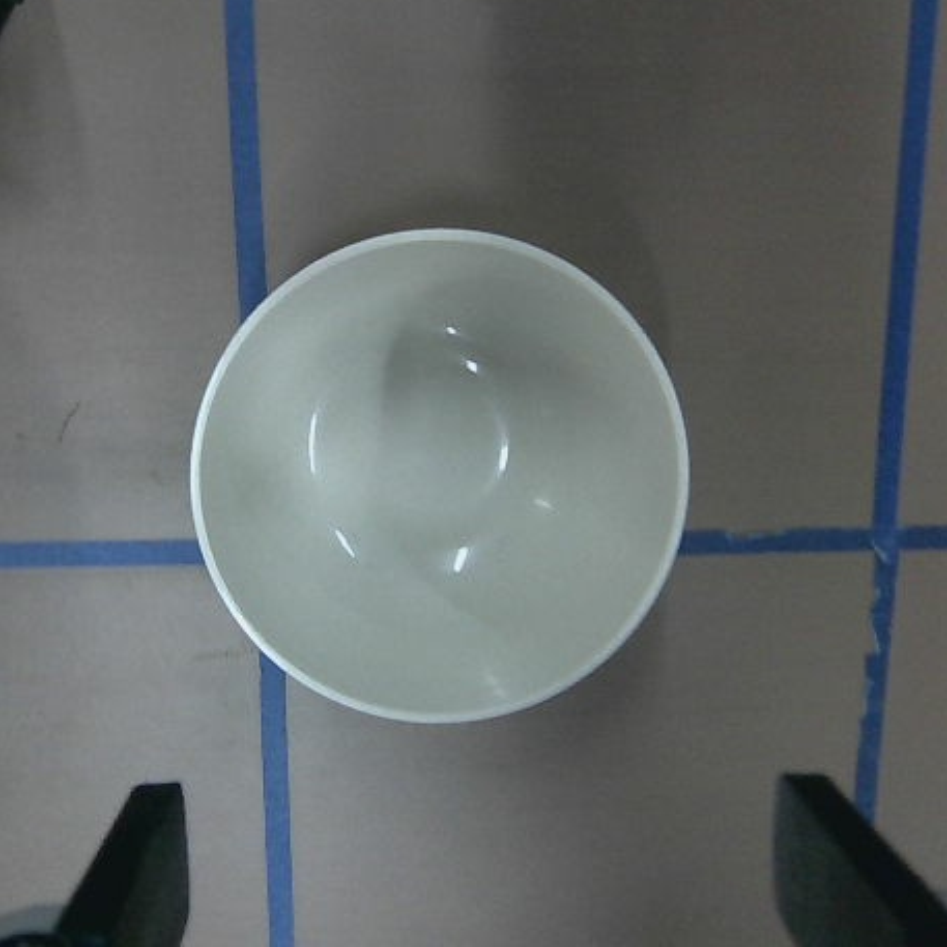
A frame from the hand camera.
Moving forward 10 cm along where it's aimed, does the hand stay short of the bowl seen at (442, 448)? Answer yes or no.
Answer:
Yes
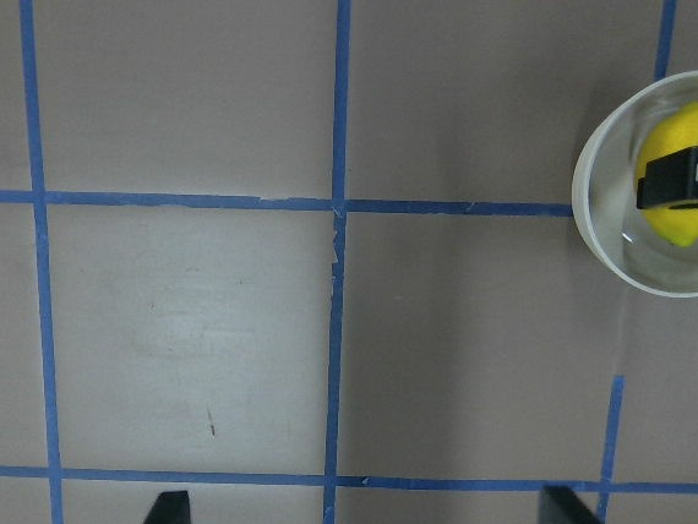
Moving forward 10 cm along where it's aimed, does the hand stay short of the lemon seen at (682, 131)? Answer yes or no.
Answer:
Yes
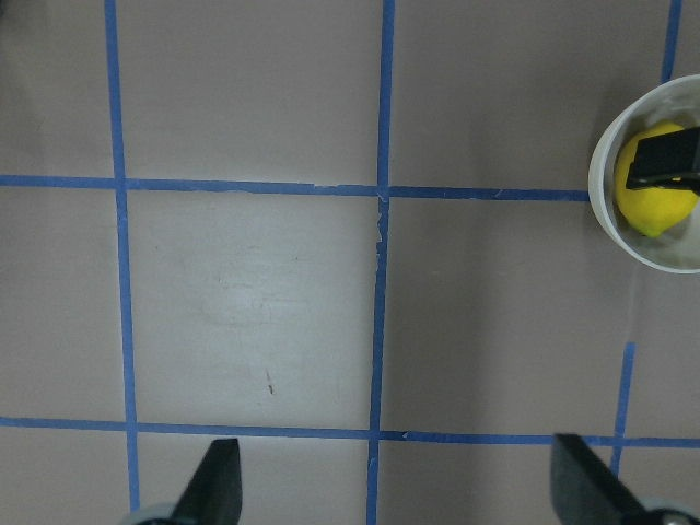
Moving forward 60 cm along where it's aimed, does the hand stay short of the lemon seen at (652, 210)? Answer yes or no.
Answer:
No
